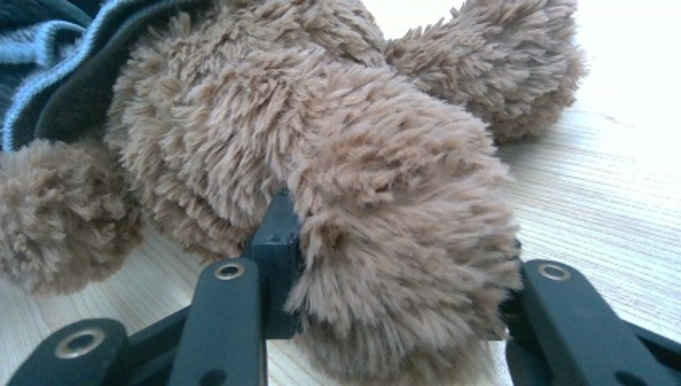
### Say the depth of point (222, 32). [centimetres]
9.8 centimetres.

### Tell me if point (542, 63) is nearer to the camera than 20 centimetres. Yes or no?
Yes.

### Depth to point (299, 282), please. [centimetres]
7.1 centimetres.

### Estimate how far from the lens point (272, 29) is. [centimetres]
9.8 centimetres.

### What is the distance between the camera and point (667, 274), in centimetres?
11.3 centimetres.

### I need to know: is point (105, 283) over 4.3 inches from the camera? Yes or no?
Yes.

